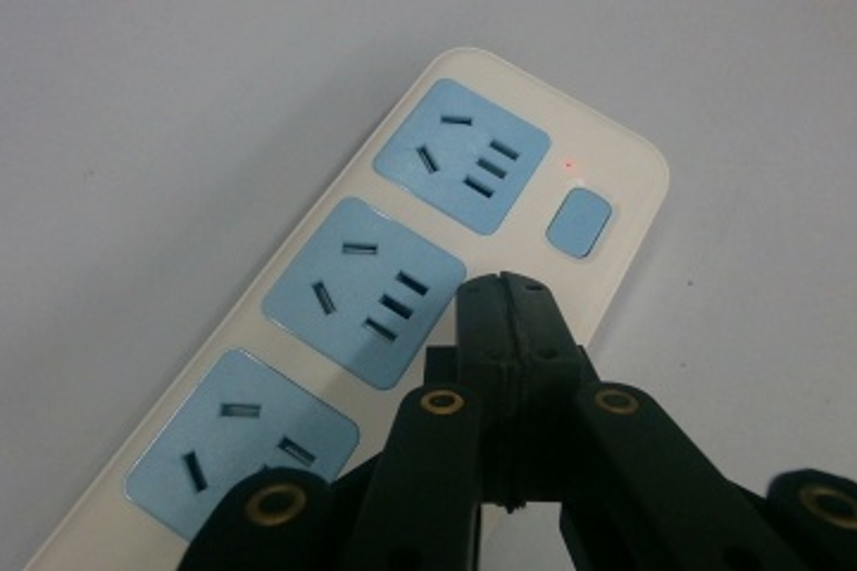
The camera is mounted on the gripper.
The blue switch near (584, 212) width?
11 mm
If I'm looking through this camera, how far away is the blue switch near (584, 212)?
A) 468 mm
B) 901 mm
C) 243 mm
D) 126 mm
D) 126 mm
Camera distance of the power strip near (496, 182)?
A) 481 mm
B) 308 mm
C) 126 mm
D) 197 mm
C) 126 mm
